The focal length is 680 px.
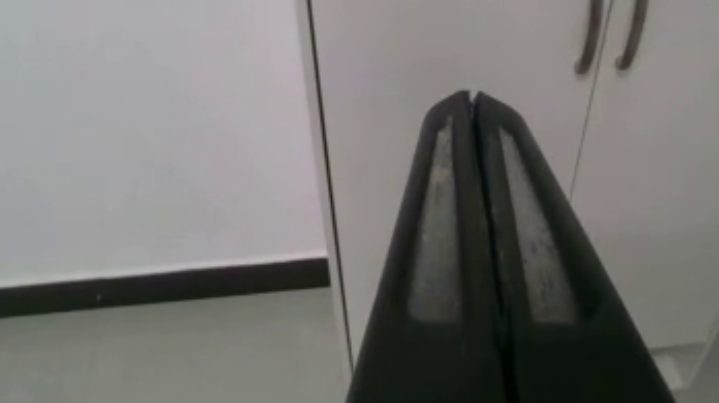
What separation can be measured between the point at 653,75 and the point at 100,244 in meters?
0.777

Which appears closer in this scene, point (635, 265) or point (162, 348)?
point (635, 265)

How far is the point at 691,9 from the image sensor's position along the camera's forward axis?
1.590 feet

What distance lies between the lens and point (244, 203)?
956 mm

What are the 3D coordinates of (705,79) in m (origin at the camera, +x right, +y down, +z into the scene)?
(0.288, -0.101, 0.536)

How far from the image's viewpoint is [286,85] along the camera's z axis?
81.4cm

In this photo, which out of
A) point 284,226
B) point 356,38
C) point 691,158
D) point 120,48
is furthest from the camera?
point 284,226

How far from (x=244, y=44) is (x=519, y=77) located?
372 millimetres

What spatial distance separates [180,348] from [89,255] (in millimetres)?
185

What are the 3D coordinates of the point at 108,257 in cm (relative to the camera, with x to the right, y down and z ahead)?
(-35.5, 7.6, 101.2)

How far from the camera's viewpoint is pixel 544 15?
475 millimetres

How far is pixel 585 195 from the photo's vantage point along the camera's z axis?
62.0 cm

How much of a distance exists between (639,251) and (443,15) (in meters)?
0.373

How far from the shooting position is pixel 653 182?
0.620m

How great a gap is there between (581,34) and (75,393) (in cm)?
84.3

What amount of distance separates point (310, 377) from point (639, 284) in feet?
1.564

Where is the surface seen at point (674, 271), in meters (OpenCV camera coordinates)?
(0.346, 0.077, 0.727)

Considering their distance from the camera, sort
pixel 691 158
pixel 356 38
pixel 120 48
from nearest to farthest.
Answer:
1. pixel 356 38
2. pixel 691 158
3. pixel 120 48

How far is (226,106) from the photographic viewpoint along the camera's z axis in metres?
0.835

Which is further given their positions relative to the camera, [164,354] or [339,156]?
[164,354]

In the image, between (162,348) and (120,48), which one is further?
(162,348)

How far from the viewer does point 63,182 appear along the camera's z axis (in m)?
0.906

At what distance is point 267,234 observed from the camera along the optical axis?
3.300ft
